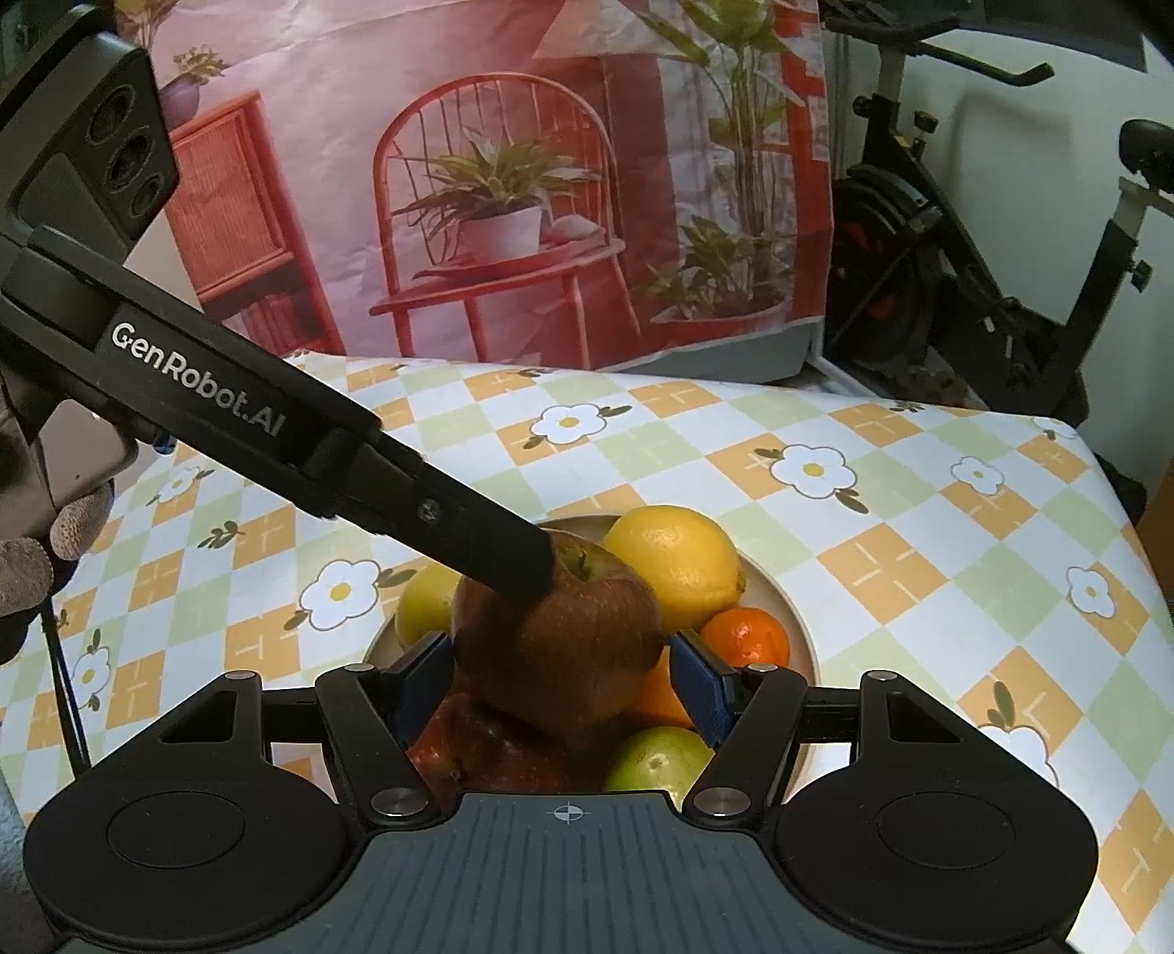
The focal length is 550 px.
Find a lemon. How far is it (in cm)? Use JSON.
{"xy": [682, 555], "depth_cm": 21.7}
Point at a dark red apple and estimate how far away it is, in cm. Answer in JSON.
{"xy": [564, 664], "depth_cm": 12.9}
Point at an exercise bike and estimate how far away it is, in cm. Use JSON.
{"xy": [910, 286], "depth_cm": 91.5}
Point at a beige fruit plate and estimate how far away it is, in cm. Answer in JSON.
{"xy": [764, 594], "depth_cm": 22.8}
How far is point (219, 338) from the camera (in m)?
0.068
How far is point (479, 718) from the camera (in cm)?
14.2
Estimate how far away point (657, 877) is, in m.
0.044
